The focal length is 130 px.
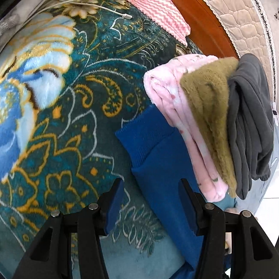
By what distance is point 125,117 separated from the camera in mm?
150

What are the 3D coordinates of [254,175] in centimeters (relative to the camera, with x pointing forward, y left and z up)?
(14.9, -18.8, -5.7)

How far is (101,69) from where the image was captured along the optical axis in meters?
0.14

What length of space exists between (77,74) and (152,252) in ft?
0.82

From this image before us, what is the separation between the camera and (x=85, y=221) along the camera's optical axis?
5.8cm

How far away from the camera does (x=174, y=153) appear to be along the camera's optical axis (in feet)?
0.49

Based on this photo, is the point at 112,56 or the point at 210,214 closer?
the point at 210,214

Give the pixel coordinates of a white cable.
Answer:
(107,9)

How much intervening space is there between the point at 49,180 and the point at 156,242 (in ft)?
0.55

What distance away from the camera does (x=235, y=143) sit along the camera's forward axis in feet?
0.44

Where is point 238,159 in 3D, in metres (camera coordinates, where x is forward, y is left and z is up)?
(0.141, -0.134, -0.024)

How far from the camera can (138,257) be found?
0.13 metres

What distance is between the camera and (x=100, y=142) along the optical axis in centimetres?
12.9

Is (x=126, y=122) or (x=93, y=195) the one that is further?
(x=126, y=122)

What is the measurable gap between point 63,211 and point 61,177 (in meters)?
0.03

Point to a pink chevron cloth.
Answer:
(163, 19)

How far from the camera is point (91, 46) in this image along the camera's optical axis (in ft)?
0.43

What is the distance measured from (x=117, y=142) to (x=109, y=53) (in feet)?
0.39

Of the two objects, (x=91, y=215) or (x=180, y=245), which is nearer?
(x=91, y=215)
